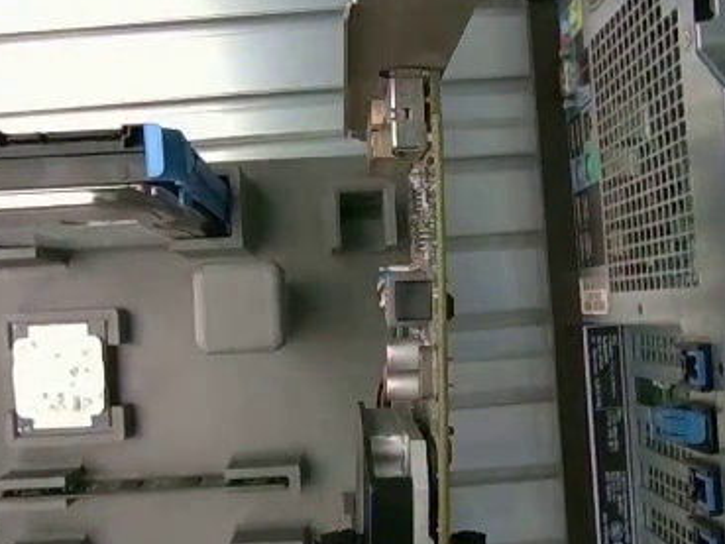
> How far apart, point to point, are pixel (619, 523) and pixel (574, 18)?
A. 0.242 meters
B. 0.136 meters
A
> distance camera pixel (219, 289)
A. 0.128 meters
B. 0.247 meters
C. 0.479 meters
B
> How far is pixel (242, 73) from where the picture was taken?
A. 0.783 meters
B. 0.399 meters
B
